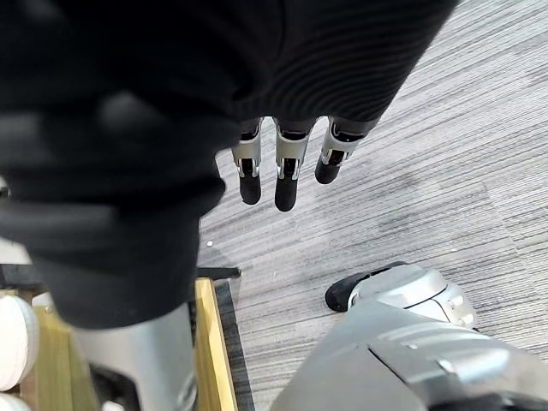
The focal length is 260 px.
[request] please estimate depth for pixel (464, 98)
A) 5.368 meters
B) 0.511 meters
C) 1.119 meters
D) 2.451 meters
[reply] B
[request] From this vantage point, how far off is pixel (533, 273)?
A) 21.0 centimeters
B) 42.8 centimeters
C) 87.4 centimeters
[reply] B
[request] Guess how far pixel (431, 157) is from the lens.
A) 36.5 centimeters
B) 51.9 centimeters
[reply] B
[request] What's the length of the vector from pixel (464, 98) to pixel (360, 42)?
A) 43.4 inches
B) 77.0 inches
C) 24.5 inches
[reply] C
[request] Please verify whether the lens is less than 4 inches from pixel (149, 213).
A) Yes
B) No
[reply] A
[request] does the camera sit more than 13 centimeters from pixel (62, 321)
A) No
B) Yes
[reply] A
